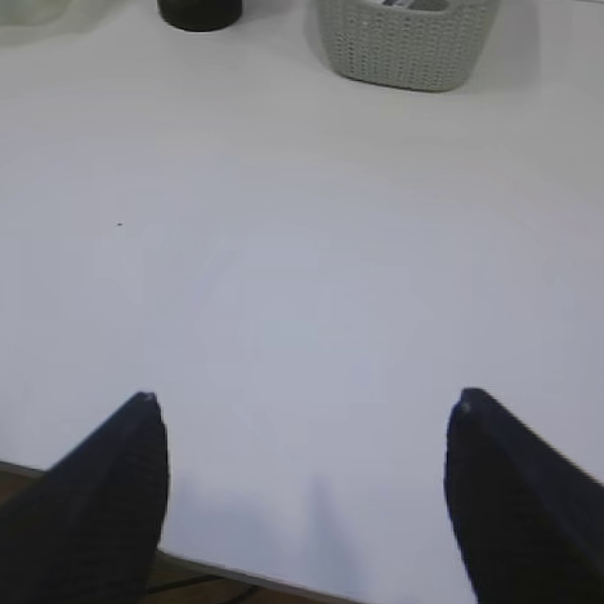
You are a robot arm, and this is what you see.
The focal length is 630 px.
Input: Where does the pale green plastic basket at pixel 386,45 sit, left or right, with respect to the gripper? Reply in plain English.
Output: Measured against the claw, the pale green plastic basket at pixel 386,45 lies right.
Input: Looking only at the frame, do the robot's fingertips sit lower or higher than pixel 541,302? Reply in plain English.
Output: In the frame, the robot's fingertips appear lower than pixel 541,302.
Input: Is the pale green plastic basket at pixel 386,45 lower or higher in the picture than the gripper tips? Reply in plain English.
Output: The pale green plastic basket at pixel 386,45 is higher in the picture.
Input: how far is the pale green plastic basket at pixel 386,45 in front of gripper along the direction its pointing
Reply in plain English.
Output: Ignoring sideways offset, the pale green plastic basket at pixel 386,45 is ahead of the fingertips along the gripper's pointing direction by 43.2cm.
